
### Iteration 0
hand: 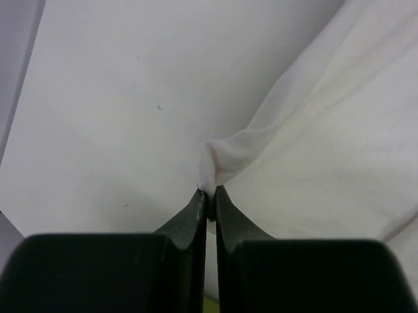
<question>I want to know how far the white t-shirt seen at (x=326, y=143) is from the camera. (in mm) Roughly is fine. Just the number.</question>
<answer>212</answer>
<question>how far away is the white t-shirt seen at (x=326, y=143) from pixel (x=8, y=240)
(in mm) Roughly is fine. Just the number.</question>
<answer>545</answer>
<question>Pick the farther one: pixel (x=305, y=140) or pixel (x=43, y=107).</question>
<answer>pixel (x=43, y=107)</answer>
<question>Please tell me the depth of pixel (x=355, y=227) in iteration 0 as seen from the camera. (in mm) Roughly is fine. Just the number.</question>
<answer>213</answer>
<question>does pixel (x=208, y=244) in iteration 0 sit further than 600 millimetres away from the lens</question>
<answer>no</answer>

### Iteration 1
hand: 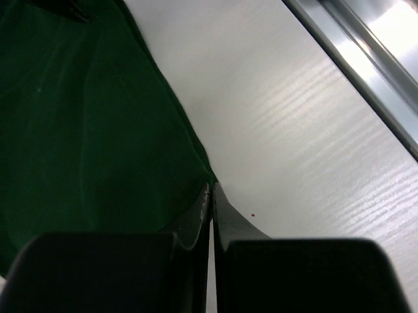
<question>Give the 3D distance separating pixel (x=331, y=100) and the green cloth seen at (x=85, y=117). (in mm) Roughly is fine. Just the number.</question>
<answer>167</answer>
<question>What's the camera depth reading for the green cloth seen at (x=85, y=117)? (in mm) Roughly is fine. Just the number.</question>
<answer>187</answer>
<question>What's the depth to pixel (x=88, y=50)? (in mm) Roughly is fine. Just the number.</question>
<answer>185</answer>
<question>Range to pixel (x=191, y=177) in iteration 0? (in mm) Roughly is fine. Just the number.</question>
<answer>268</answer>
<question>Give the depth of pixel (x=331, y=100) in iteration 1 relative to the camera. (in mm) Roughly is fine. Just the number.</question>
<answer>146</answer>
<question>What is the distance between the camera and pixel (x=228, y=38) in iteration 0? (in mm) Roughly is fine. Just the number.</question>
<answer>231</answer>
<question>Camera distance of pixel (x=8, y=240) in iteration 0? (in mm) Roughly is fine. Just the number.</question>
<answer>455</answer>
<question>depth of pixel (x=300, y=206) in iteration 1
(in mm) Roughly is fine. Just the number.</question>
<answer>153</answer>
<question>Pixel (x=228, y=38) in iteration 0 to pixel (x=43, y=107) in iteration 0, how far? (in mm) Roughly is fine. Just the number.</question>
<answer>271</answer>
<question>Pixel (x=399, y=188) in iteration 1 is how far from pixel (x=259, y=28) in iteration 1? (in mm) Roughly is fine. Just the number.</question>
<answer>123</answer>
